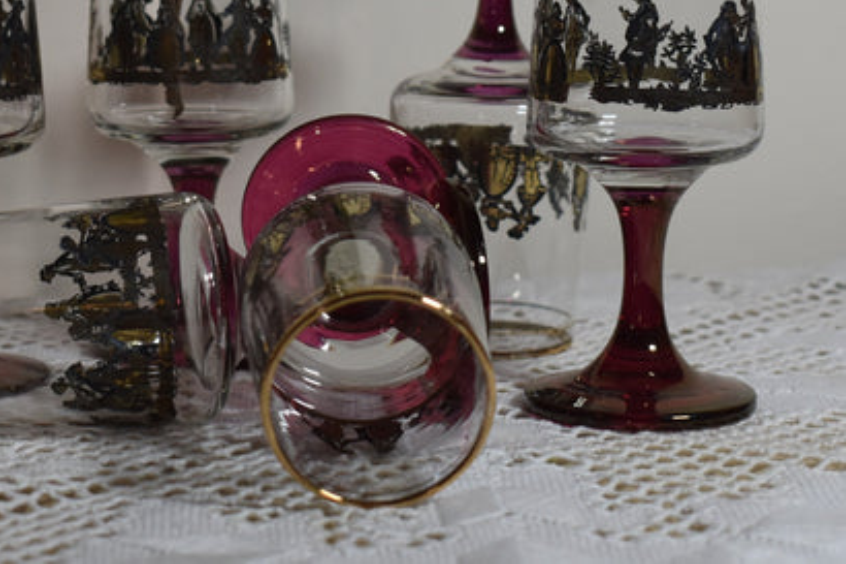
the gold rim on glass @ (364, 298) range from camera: 20.4 in
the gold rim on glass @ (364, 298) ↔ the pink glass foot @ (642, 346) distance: 4.4 in
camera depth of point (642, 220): 23.8 in
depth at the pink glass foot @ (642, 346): 23.8 in
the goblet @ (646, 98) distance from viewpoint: 23.0 in
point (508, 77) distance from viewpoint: 26.4 in
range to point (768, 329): 27.1 in
